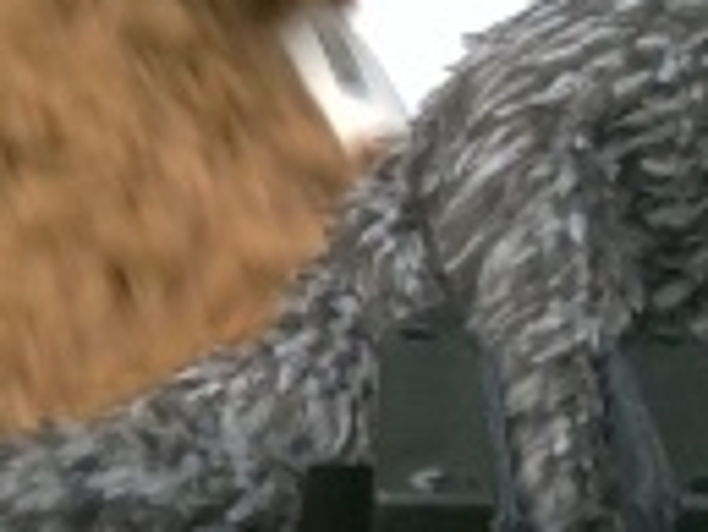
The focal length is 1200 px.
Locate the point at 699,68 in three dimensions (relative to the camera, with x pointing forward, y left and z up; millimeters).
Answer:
(100, -29, 17)

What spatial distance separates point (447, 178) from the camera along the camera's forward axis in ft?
0.336

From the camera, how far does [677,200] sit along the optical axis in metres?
0.097

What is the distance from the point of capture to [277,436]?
93 millimetres

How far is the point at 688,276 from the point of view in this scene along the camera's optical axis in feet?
0.318

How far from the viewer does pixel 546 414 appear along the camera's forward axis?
3.40 inches

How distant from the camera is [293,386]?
0.313 feet

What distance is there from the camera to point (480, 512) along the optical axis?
0.234 ft

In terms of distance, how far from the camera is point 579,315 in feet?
0.296

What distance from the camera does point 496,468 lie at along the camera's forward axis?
75 mm
